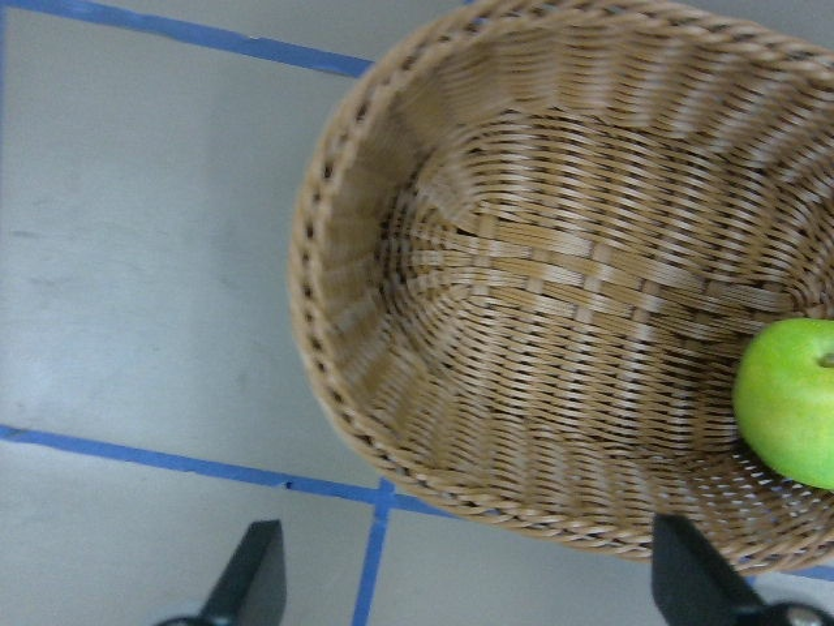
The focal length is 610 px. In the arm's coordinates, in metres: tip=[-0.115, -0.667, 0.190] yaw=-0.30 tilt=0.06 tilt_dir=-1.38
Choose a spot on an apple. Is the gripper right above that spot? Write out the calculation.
Apple: pixel (783, 390)
Going straight down, the gripper lands at: (435, 372)
Error right in the image ≈ 0.168 m
Error up in the image ≈ -0.004 m
Image right, in the arm's axes = (cos(yaw), sin(yaw)) = (cos(-0.30), sin(-0.30)) = (0.955, -0.296)
Image up, in the arm's axes = (-sin(yaw), cos(yaw)) = (0.296, 0.955)
Move = error right * image right + error up * image up = 0.168 * (0.955, -0.296) + (-0.004) * (0.296, 0.955) = (0.159, -0.054) m
Goal = tip + move = (-0.115, -0.667) + (0.159, -0.054) = (0.044, -0.721) m
Length of the move = sqrt(0.159^2 + (-0.054)^2) = 0.168 m
Lined up (within 0.02 m)? 0.168 >= 0.02, so no
